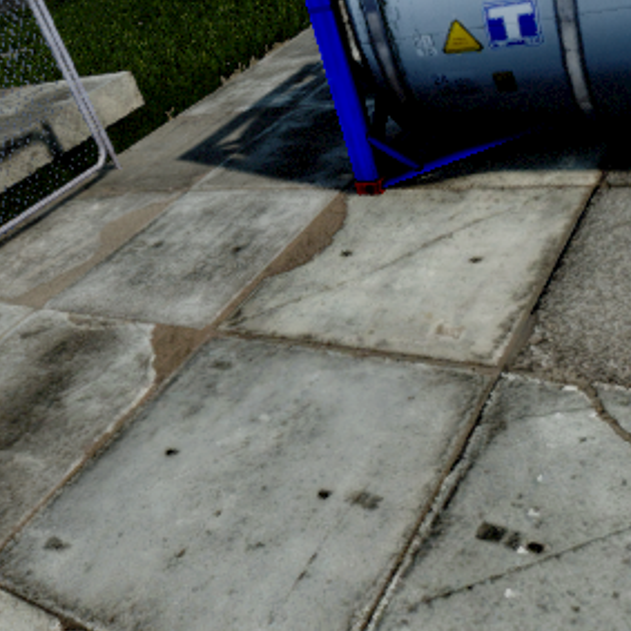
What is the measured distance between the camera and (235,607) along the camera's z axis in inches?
119

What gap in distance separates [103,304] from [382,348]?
8.48 feet

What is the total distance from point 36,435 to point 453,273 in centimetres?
281

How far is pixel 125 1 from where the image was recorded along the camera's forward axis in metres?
21.5

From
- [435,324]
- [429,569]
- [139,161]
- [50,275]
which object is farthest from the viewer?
[139,161]

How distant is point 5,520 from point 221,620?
1.59 metres

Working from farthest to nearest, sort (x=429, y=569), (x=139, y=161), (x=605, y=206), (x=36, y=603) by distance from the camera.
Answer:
(x=139, y=161) > (x=605, y=206) > (x=36, y=603) > (x=429, y=569)

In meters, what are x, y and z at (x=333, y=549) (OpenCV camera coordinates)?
(0.08, 1.02, 3.11)

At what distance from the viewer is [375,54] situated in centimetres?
518

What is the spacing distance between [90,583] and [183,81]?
912 centimetres

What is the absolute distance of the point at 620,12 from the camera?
4158 mm

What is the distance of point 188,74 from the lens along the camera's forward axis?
36.2 feet

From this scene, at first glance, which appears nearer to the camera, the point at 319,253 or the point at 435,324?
the point at 435,324

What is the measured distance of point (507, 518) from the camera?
2.98m

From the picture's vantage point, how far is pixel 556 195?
503 centimetres

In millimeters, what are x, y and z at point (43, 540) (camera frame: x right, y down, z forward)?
(-1381, 1147, 3704)

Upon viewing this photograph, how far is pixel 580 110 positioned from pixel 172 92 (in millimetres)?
7055

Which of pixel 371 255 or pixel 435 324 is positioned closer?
pixel 435 324

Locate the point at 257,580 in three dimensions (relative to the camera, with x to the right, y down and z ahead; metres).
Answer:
(-0.24, 1.14, 3.10)

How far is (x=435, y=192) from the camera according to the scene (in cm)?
561

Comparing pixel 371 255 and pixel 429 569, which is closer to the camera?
pixel 429 569

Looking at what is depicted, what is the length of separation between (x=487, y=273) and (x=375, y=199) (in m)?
1.61

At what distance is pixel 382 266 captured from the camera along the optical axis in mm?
4932
